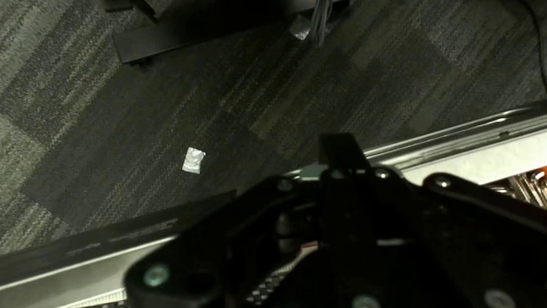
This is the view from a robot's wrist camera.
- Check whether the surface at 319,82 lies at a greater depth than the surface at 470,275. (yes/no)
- Yes.
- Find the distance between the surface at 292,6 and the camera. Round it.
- 1.2 metres.
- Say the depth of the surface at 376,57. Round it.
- 1.3 metres.
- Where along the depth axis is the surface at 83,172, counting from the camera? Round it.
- 1.3 metres.
